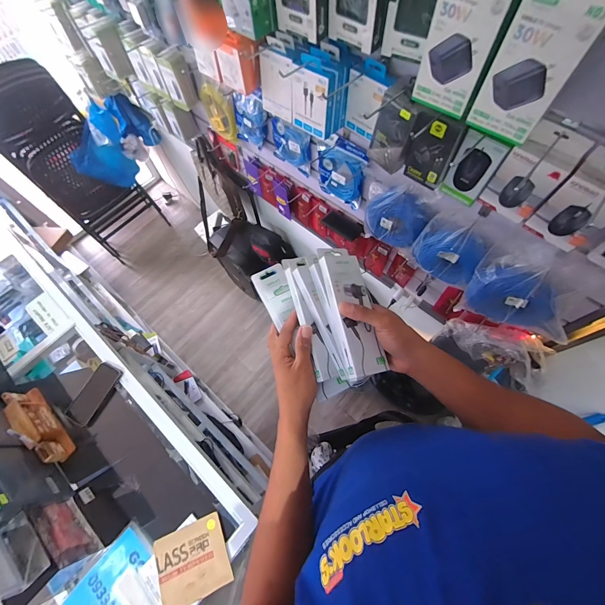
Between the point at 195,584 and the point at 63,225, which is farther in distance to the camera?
the point at 63,225

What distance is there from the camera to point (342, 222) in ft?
3.501

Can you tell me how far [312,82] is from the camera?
61.6 cm

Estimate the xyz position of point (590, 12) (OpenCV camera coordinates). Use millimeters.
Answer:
(298, -300, 312)

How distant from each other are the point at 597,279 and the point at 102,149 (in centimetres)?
228.0

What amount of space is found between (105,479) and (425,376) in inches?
38.85

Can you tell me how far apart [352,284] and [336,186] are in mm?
608

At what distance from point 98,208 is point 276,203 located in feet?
5.118

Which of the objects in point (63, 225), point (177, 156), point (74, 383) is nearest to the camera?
point (74, 383)

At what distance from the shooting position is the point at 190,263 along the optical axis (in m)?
2.291

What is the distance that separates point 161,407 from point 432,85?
94.0 centimetres

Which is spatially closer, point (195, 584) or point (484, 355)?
point (195, 584)

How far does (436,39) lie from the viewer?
16.50 inches

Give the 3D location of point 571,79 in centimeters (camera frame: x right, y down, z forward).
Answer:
(44.1, -36.5, 49.3)

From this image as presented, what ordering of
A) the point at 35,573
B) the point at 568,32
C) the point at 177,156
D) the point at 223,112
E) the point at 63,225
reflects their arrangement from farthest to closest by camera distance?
the point at 63,225 > the point at 177,156 > the point at 223,112 > the point at 35,573 > the point at 568,32

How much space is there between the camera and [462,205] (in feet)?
2.274

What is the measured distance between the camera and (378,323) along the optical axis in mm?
411

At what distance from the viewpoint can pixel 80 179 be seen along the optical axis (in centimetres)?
197.9

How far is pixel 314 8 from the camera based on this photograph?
0.526 meters

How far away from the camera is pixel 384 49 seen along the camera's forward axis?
543mm

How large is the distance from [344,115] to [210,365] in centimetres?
167.3

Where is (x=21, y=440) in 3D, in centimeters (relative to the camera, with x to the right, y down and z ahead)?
(-66.6, 32.6, 71.2)

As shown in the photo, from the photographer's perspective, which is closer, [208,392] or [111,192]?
[208,392]
